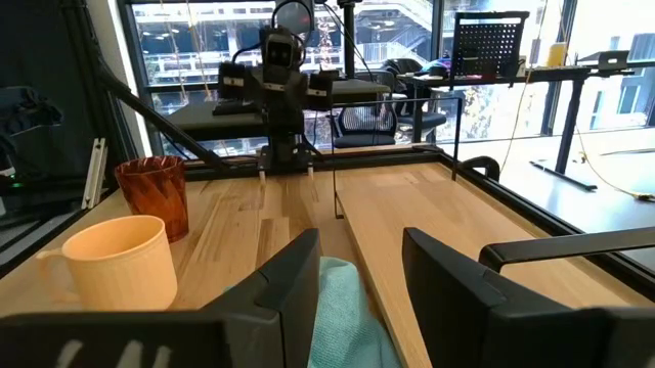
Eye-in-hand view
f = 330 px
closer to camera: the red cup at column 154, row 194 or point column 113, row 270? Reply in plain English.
Point column 113, row 270, I think.
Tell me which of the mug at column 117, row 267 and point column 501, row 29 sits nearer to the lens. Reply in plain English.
Looks like the mug at column 117, row 267.
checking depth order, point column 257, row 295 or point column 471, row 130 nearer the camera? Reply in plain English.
Point column 257, row 295 is nearer the lens.
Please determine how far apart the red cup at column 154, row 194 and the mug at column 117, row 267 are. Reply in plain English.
The distance is about 175 millimeters.
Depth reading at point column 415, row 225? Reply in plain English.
Looks like 416 millimeters.
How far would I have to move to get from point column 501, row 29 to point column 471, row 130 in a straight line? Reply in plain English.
That's roughly 1978 millimeters.
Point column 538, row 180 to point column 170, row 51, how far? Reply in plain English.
Estimated: 3986 millimeters.
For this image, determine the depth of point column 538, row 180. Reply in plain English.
The depth is 3111 millimeters.
